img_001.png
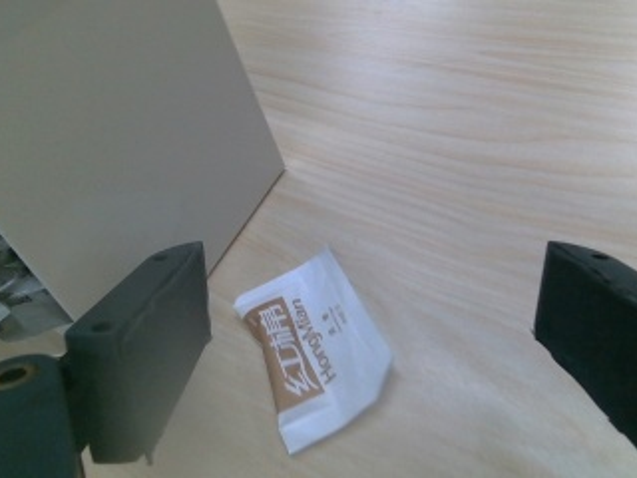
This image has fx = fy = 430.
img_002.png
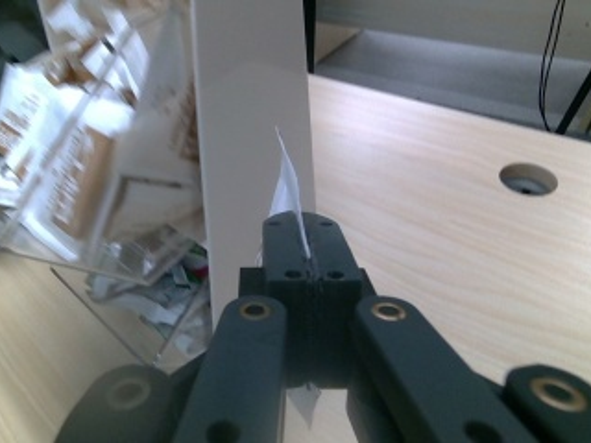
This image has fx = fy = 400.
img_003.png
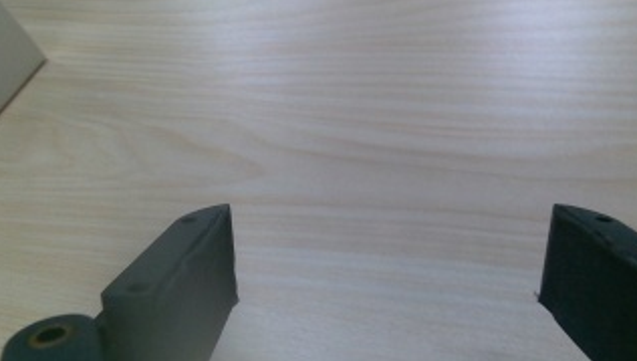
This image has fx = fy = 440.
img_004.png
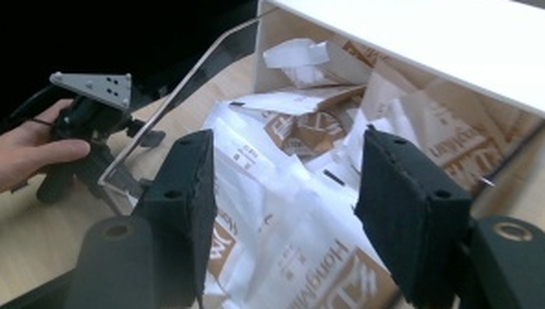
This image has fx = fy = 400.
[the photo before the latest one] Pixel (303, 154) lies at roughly 0.20 meters from the camera.
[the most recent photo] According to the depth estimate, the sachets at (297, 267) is 0.15 meters from the camera.
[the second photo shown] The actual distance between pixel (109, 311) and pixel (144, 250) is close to 0.19 meters.
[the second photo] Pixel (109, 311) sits 0.35 meters from the camera.
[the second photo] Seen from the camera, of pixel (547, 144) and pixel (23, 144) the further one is pixel (547, 144).
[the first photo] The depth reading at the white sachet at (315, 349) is 0.17 meters.
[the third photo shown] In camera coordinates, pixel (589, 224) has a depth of 0.08 meters.
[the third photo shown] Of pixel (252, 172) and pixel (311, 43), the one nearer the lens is pixel (252, 172).
